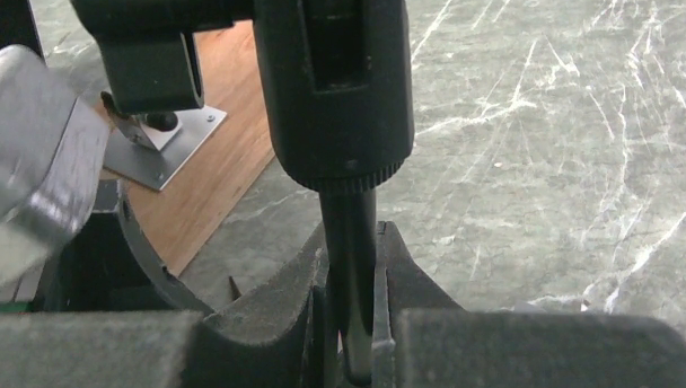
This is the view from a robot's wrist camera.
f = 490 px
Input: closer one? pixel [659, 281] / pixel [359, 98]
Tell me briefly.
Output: Pixel [359, 98], I think.
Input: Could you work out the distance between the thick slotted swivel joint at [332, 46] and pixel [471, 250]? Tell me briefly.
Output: ~31.6 cm
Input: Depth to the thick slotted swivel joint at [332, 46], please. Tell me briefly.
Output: The thick slotted swivel joint at [332, 46] sits about 7.7 cm away.
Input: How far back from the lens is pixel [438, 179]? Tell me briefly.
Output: Looks like 41.2 cm.
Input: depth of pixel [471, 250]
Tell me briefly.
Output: Depth: 36.9 cm.
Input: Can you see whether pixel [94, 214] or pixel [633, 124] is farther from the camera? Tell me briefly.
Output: Pixel [633, 124] is further.
